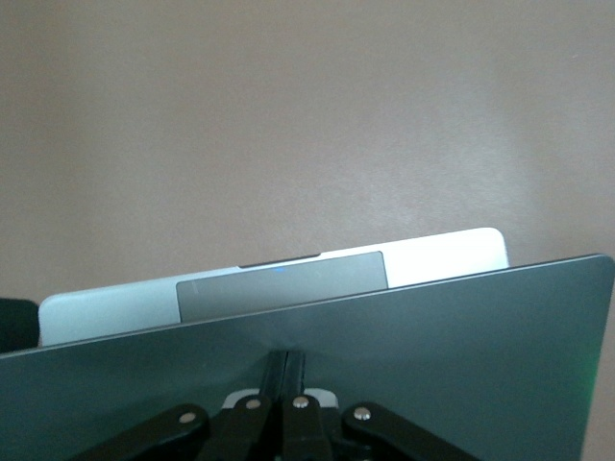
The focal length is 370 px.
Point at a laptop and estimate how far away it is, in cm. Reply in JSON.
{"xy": [97, 312], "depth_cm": 23.4}
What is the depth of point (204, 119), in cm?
25.5
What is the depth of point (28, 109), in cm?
24.8
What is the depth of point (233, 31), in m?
0.262
